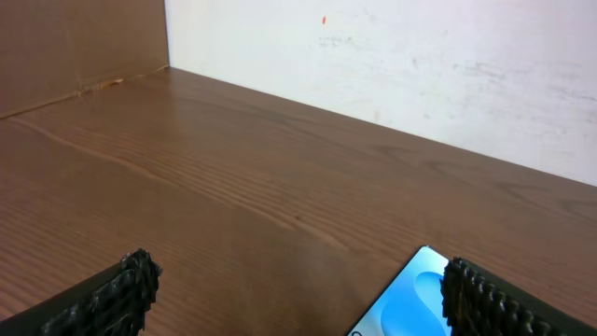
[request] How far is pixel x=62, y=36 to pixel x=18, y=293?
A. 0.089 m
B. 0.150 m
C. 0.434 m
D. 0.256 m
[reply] C
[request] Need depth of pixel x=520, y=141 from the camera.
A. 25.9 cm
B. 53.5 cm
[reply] B
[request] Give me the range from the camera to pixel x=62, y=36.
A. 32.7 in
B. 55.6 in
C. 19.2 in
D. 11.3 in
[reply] C
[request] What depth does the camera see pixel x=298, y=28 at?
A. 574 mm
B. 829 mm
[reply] A
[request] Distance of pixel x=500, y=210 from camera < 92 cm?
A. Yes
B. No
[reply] A
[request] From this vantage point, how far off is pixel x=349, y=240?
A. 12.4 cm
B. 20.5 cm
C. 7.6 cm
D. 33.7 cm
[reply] D
